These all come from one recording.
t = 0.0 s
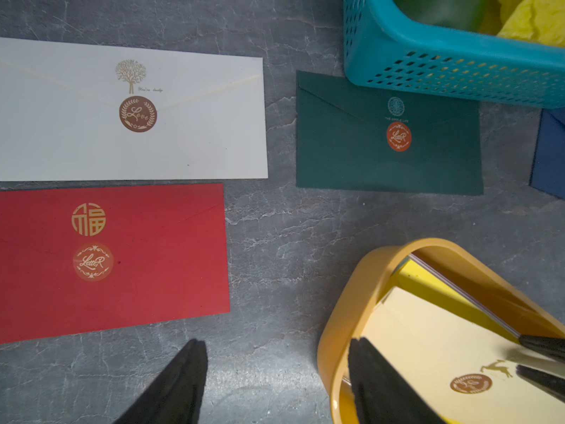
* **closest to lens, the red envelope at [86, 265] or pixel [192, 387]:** pixel [192, 387]
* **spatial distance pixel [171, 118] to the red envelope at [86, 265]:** 13.6 cm
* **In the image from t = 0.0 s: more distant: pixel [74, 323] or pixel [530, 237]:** pixel [530, 237]
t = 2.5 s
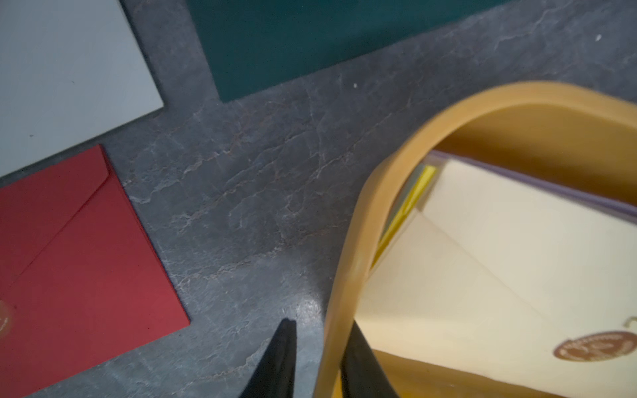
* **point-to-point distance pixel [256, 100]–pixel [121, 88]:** 7.0 cm
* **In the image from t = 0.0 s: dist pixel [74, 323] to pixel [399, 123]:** 34.9 cm
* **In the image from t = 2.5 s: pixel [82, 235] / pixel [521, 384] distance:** 26.9 cm
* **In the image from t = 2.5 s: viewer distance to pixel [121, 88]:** 11.7 cm
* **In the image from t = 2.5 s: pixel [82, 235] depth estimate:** 12.7 cm
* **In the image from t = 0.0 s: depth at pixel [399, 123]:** 25.9 cm
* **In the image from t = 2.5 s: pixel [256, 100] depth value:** 12.2 cm
